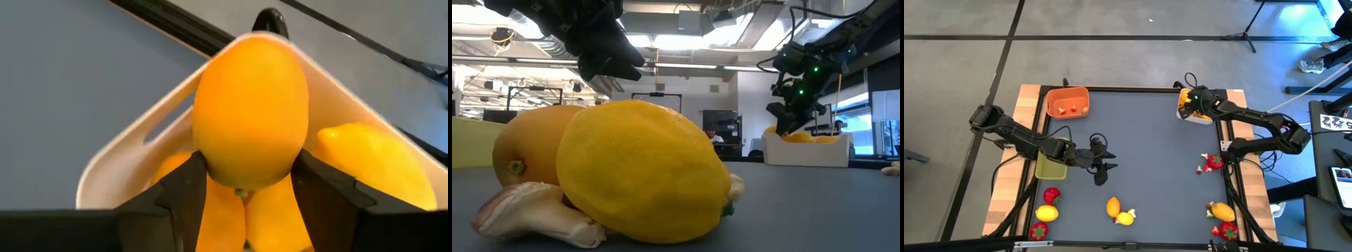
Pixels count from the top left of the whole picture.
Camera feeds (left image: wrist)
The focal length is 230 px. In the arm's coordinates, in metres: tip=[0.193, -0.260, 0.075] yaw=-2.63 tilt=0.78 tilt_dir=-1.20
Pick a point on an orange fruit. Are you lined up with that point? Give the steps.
Orange fruit: pixel (250, 111)
Going straight down, the gripper lands at: (245, 164)
Offset right in the picture: about -0.005 m (as if seen from straight overhead; perspective puts the point's pixel right of the landing spot)
Offset up in the picture: about 0.013 m
Picture right, in the arm's axes = (cos(yaw), sin(yaw)) = (cos(-2.63), sin(-2.63)) = (-0.872, -0.490)
Picture up, in the arm's axes = (-sin(yaw), cos(yaw)) = (0.490, -0.872)
Move = offset right * picture right + offset up * picture up = -0.005 * (-0.872, -0.490) + 0.013 * (0.490, -0.872) = (0.011, -0.009) m
New position = tip + move = (0.193, -0.260) + (0.011, -0.009) = (0.204, -0.269) m
Length of the move = sqrt(0.011^2 + (-0.009)^2) = 0.014 m
Lined up (within 0.02 m)? 0.014 < 0.02, so yes
